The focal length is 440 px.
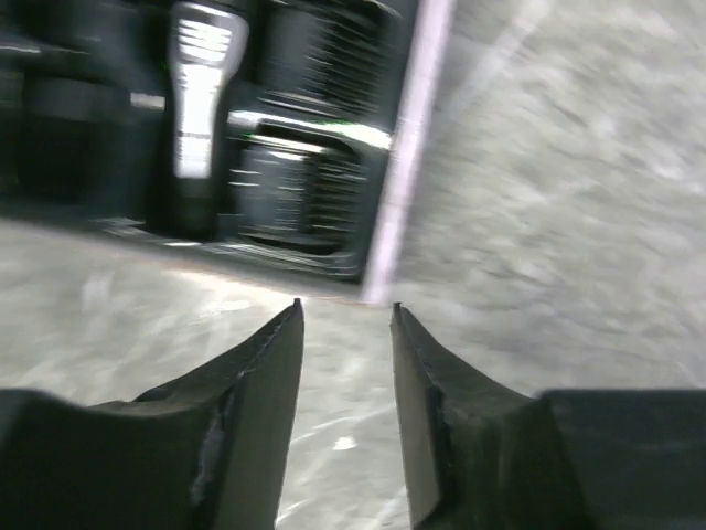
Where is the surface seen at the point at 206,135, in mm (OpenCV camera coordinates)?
(-71, -59, 200)

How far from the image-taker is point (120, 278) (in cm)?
26.1

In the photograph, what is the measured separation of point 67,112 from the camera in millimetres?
205

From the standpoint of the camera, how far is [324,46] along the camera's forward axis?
19.1 centimetres

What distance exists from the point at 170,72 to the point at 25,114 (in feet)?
0.248

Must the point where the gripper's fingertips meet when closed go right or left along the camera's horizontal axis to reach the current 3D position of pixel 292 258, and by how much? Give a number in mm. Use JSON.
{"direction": "left", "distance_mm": 26}

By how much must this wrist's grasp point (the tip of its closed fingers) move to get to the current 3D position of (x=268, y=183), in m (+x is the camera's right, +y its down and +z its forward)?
(-0.037, -0.054, 0.049)

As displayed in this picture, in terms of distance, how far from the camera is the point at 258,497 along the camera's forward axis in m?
0.088

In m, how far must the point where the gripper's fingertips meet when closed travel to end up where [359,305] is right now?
0.103

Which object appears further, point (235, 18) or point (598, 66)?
point (598, 66)

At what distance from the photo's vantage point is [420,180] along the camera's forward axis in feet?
0.796

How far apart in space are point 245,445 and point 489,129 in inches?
8.32

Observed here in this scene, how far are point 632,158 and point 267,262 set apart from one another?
202 mm

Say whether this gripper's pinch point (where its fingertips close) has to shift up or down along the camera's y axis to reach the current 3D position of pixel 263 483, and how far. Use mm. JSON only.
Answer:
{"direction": "down", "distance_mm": 29}

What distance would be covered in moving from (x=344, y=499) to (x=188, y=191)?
0.204m

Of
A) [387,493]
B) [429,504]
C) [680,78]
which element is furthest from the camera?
[387,493]

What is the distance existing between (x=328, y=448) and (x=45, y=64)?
0.252 m

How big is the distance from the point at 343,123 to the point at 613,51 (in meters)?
0.156

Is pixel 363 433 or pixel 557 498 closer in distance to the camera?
pixel 557 498

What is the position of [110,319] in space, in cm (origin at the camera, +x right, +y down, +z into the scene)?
(-15.4, 3.5, 26.5)

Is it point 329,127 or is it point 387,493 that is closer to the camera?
point 329,127

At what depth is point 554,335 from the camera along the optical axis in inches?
9.74

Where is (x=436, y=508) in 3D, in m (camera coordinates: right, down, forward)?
(0.012, 0.040, 0.071)

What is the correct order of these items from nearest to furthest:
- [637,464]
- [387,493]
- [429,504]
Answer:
[637,464] < [429,504] < [387,493]

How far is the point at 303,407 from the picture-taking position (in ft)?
0.861

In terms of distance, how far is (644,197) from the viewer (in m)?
0.236

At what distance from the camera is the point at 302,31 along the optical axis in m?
0.191
